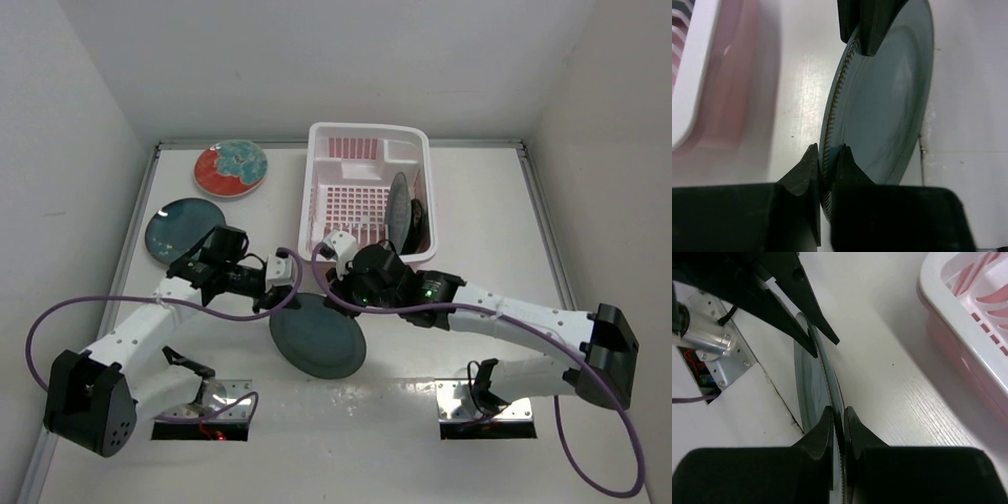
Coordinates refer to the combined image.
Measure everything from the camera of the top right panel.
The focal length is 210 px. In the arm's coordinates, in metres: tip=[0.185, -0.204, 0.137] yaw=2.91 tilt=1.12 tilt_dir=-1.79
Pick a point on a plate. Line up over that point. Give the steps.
Plate: at (887, 105)
Spot straight below the gripper: (832, 151)
Gap right in the picture ≈ 0.049 m
Gap up in the picture ≈ 0.048 m
Picture right, in the arm's axes = (cos(yaw), sin(yaw)) = (cos(2.91), sin(2.91)) = (-0.973, 0.230)
Picture up, in the arm's axes = (-sin(yaw), cos(yaw)) = (-0.230, -0.973)
Move = gap right × picture right + gap up × picture up = 0.049 × (-0.973, 0.230) + 0.048 × (-0.230, -0.973) = (-0.059, -0.035) m
Target = tip + move = (0.185, -0.204) + (-0.059, -0.035) = (0.126, -0.239) m
Distance to move = √((-0.059)² + (-0.035)²) = 0.069 m
Lined up before the move (within 0.02 m)? 0.069 ≥ 0.02, so no
